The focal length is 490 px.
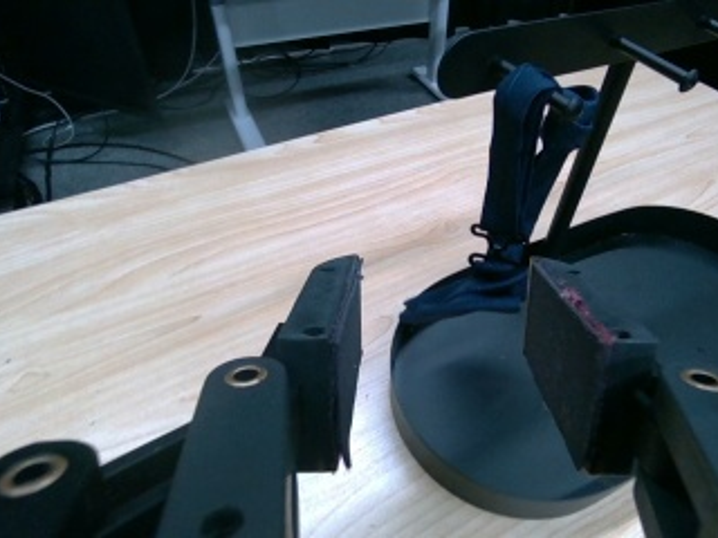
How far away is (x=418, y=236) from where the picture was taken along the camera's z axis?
0.387 m

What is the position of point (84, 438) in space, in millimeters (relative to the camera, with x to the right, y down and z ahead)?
(-153, 95, 283)

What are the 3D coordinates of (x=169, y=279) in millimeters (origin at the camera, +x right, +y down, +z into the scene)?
(-136, 7, 363)

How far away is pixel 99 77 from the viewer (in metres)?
1.454

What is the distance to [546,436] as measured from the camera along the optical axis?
0.270 metres

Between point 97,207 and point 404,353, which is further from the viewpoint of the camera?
point 97,207

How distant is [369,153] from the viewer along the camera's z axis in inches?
18.27

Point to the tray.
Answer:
(483, 480)

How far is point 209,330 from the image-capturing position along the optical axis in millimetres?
331

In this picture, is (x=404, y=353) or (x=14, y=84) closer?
(x=404, y=353)

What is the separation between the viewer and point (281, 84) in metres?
1.871

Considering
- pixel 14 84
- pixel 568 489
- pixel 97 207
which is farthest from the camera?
pixel 14 84

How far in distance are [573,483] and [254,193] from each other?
32.3cm

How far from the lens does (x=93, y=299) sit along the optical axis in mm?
352

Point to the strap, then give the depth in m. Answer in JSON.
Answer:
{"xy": [517, 146], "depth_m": 0.172}

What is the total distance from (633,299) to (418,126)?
0.886 feet

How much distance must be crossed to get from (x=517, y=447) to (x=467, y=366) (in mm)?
56

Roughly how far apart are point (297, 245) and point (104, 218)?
0.529 ft

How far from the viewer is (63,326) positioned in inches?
13.25
